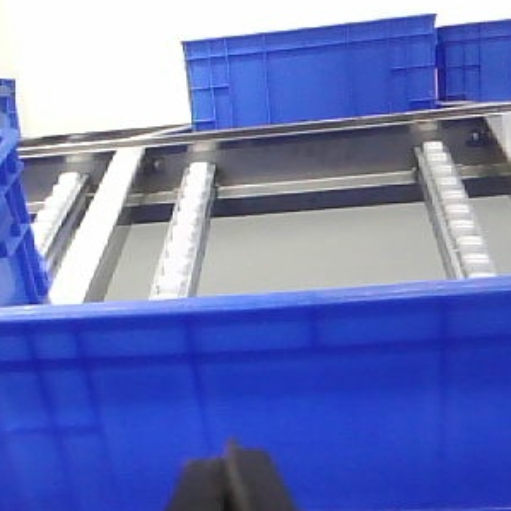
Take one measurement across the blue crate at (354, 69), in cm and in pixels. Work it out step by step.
Actual size ≈ 42.0 cm
Edge pixels: (190, 88), (432, 61)
Size in pixels = √((432 − 190)² + (88 − 61)²) = 244 px
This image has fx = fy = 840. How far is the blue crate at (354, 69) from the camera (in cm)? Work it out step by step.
Depth = focal length × actual size ÷ size in pixels = 840 × 42.0 ÷ 244 = 144.6 cm
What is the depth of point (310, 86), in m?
1.471
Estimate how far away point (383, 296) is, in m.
0.455
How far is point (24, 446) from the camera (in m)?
0.526
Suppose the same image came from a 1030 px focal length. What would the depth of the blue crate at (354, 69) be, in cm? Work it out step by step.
Depth = focal length × actual size ÷ size in pixels = 1030 × 42.0 ÷ 244 = 177.3 cm
